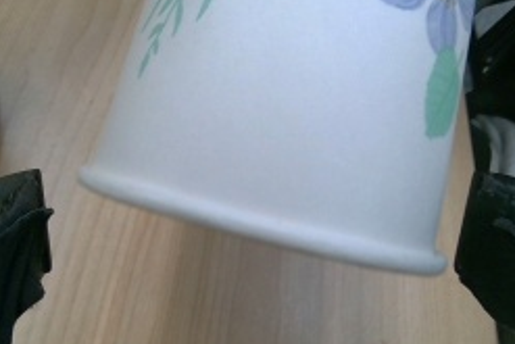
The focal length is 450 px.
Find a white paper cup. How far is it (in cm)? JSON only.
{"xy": [278, 132], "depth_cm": 6.1}
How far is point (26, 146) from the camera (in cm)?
20.3
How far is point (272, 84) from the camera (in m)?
0.062
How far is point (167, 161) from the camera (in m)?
0.065
